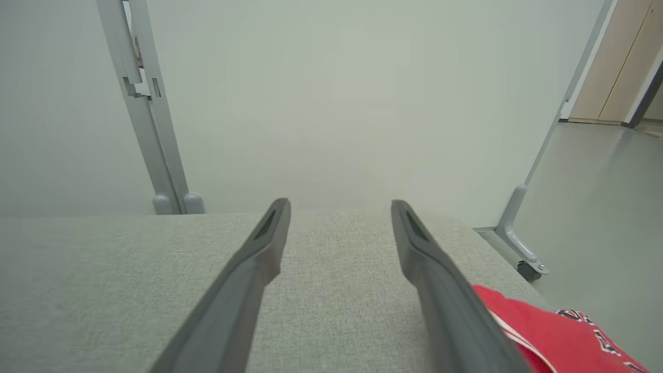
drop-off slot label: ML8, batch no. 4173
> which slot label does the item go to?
ML8
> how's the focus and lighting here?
Lighting is even and fairly soft, but the gripper fingers up close are blurry.
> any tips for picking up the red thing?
Move the gripper to the right and pinch it gently, since it looks like soft cloth.
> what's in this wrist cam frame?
Two gripper fingers reach over a grey fabric-textured surface, with a red patterned item at the lower right, pale panels behind and a grey floor off to the right.
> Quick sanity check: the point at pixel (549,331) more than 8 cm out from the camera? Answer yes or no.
yes
